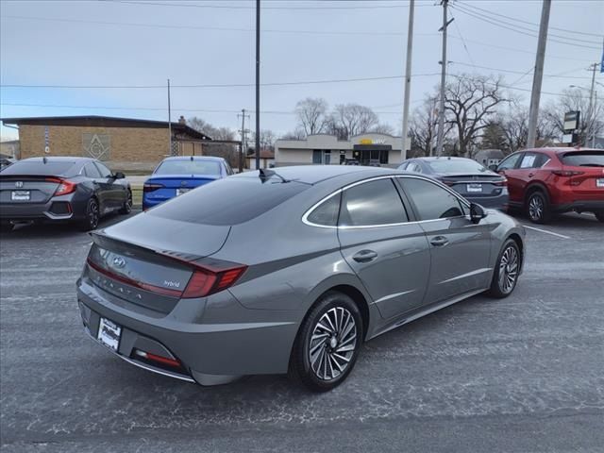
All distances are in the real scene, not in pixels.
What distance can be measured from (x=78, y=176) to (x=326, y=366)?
6.91 metres

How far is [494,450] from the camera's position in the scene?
2342 mm

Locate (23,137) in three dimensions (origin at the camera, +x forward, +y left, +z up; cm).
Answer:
(4159, 2644, 846)

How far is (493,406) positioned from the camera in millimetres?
2748

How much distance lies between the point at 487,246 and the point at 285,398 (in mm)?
2605

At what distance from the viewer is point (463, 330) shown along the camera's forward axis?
12.8 ft

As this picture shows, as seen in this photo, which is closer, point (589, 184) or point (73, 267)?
point (73, 267)

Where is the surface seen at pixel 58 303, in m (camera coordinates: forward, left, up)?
(4.52, 2.51, -0.79)

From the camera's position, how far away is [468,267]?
4.09 m

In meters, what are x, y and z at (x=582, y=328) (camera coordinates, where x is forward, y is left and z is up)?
(3.96, -2.54, -0.93)

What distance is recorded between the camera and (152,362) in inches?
99.3

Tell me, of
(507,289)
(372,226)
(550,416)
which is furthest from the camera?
(507,289)

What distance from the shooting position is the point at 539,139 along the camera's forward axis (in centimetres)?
7312

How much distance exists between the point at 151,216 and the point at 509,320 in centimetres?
334

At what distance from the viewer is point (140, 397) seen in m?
2.83

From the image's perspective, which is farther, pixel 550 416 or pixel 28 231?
pixel 28 231

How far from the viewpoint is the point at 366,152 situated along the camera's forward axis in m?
62.0

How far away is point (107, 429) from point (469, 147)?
8223 centimetres

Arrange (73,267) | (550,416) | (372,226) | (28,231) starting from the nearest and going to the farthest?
(550,416), (372,226), (73,267), (28,231)

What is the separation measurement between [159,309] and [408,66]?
23125mm

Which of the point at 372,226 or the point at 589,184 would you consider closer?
the point at 372,226

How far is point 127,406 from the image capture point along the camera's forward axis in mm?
2730

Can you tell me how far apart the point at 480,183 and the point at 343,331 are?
22.0ft
